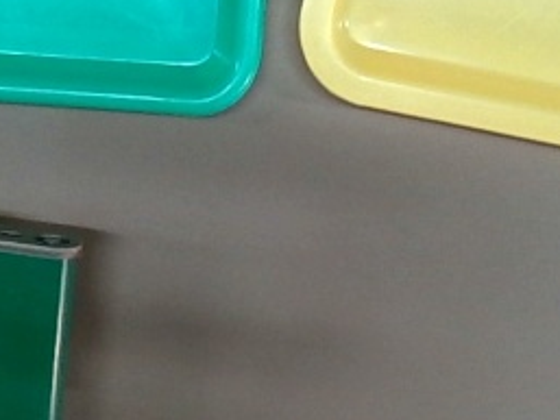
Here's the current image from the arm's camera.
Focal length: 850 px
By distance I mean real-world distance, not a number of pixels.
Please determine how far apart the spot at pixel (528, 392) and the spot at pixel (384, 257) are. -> 11.6 cm
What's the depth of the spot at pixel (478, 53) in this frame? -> 43.2 cm
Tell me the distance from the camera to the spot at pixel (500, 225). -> 45.4 cm
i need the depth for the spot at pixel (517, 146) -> 44.4 cm
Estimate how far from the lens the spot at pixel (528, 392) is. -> 47.8 cm
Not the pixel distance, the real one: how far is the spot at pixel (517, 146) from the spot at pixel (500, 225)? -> 4.1 cm
